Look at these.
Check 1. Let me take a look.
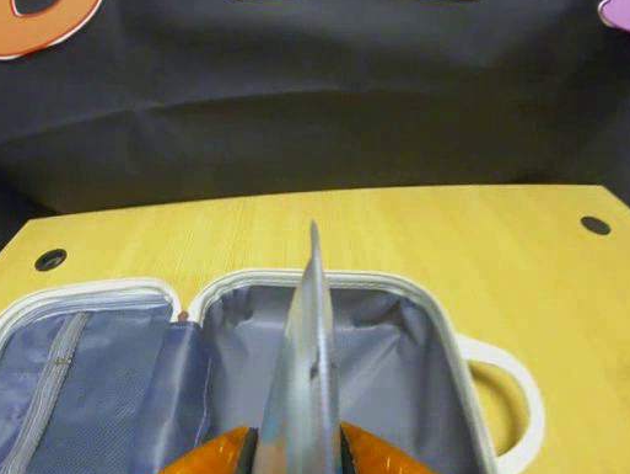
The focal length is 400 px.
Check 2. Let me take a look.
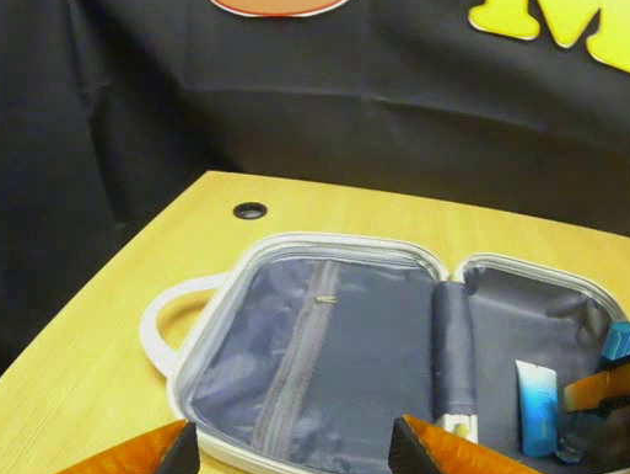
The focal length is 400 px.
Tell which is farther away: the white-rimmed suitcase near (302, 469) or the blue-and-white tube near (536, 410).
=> blue-and-white tube
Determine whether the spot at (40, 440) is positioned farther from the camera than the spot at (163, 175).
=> No.
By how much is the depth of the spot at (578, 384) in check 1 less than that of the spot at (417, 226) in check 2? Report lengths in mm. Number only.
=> 297
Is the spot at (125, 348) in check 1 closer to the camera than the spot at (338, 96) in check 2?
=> Yes.
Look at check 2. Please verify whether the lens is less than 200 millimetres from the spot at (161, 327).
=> No.
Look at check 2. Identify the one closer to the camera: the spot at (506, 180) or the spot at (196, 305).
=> spot at (196, 305)
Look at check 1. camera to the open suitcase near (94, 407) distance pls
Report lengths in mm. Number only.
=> 231
